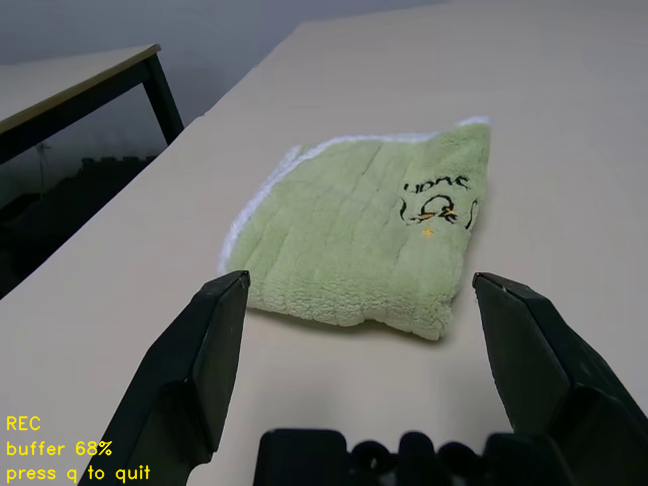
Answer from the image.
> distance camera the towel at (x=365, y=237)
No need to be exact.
217 mm
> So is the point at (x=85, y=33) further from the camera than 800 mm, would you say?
Yes
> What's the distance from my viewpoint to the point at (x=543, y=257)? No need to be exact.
224 mm
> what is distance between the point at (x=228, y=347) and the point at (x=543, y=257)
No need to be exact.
194 mm
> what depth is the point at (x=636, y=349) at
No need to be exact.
173 mm
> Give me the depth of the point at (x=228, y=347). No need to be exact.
101 mm
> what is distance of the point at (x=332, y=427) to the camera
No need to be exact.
169 mm
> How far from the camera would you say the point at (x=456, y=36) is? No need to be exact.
633 mm
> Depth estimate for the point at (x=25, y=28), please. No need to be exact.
1535 mm
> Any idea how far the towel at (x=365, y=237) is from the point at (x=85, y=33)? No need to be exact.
1764 mm
